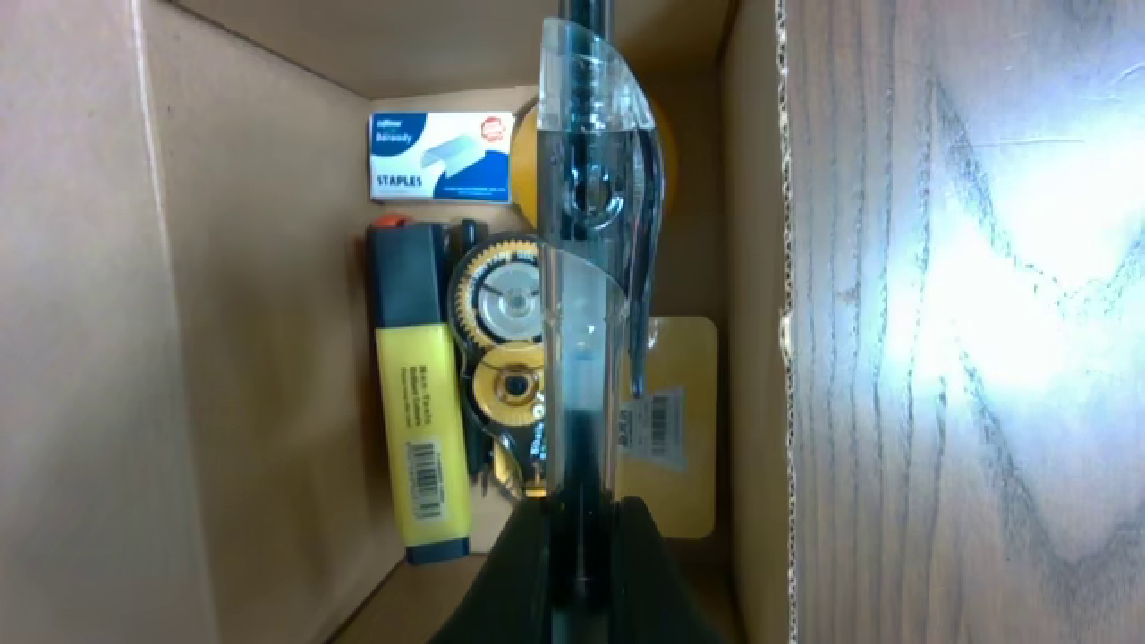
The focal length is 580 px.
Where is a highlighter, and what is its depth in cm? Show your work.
Position in the image: (407, 251)
Edges: (404, 222), (434, 561)
Apparent size = sqrt((434 - 404)**2 + (561 - 222)**2) = 340 px
Real size ~ 11.4 cm
Distance = focal length * real size / apparent size = 580 * 11.4 / 340 = 19.4 cm
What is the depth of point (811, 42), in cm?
19.4
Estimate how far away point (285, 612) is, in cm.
16.8
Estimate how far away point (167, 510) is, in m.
0.135
